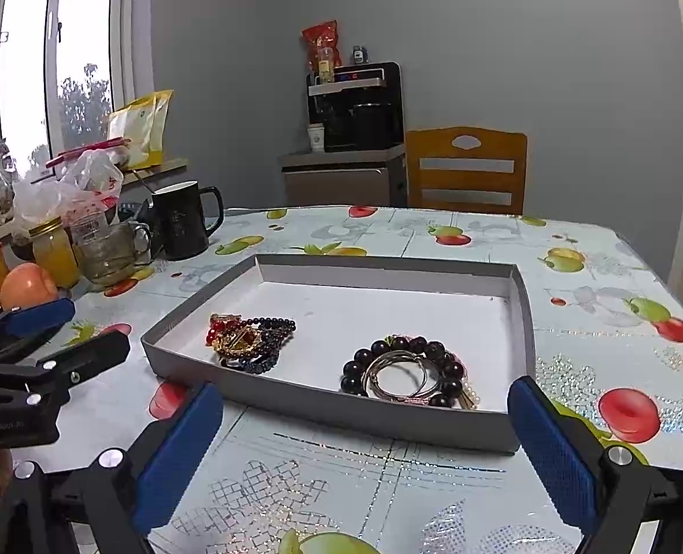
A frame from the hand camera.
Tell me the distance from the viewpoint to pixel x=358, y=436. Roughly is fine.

8 inches

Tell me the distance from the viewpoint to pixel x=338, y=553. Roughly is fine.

5 inches

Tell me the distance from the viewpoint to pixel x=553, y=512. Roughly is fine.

5 inches

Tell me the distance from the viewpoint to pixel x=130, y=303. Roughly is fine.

16 inches

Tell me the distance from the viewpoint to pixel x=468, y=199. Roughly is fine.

46 inches

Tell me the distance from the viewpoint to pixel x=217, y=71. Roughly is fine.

49 inches

